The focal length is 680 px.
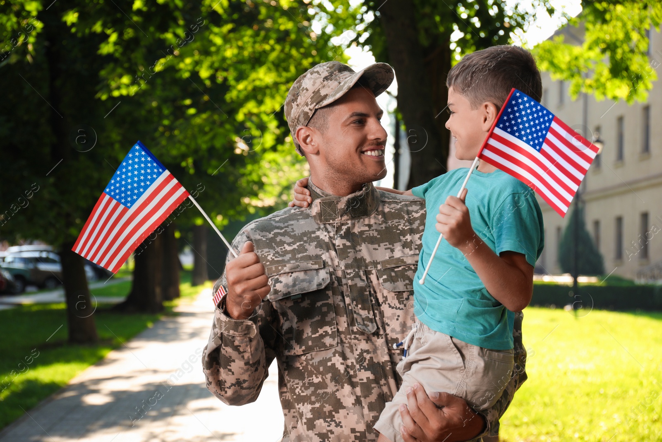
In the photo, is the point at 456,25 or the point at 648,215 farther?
the point at 648,215

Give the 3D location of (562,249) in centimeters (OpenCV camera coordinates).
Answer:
(1259, 155, 3672)

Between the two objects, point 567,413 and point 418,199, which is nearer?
point 418,199

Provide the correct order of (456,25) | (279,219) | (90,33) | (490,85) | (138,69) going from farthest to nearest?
1. (90,33)
2. (138,69)
3. (456,25)
4. (279,219)
5. (490,85)

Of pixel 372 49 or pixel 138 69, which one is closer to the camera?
pixel 372 49

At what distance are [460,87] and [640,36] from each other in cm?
993

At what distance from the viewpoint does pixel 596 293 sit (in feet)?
74.2

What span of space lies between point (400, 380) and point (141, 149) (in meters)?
1.44

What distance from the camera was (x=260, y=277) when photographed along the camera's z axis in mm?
2301

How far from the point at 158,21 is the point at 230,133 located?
4477 millimetres

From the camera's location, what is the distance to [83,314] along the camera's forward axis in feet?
49.9

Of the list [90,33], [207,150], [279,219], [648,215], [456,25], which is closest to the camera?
[279,219]

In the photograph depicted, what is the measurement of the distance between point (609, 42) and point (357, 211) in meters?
9.40

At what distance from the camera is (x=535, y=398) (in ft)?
29.8

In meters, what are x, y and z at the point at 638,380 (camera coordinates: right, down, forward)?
(4.46, 2.32, 9.83)

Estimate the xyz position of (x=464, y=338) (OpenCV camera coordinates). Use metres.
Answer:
(0.45, 0.40, 2.29)

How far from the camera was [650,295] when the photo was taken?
71.1 feet

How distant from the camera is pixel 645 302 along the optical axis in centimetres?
2180

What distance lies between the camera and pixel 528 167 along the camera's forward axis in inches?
93.0

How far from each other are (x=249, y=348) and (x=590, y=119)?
117ft

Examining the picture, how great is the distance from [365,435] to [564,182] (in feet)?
3.90

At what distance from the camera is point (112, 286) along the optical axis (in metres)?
38.7

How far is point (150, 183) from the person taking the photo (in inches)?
114
